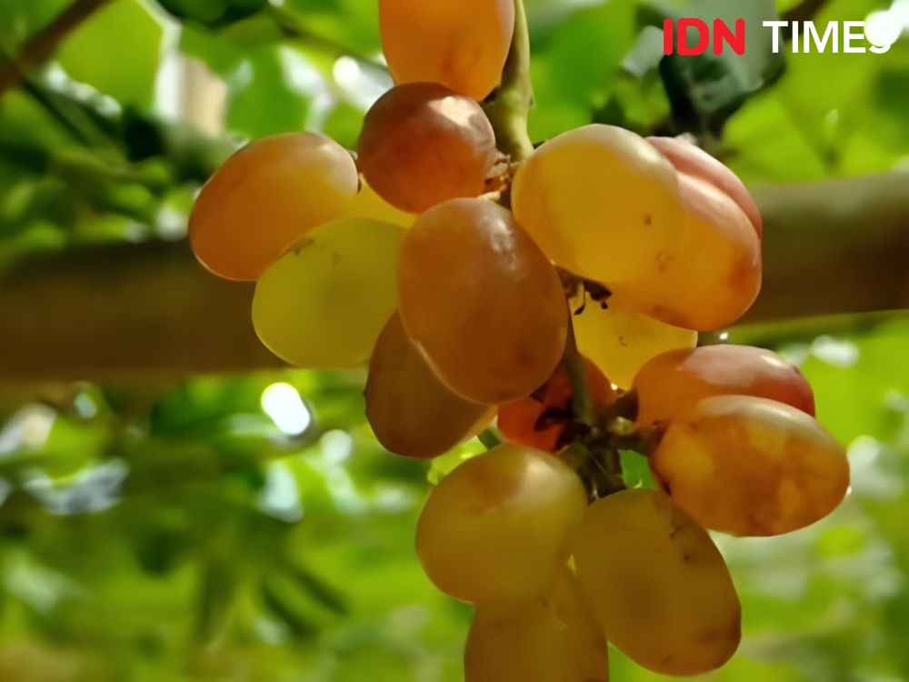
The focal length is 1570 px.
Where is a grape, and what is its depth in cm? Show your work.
Position in the image: (482, 301)
Endpoints: (440, 205), (524, 396)
Apparent size = sqrt((524 - 440)^2 + (396 - 205)^2) = 209 px
Actual size: about 2.4 cm
Depth = focal length * actual size / apparent size = 1570 * 2.4 / 209 = 18.0 cm
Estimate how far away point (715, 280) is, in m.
0.19
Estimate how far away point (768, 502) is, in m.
0.19
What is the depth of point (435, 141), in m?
0.20
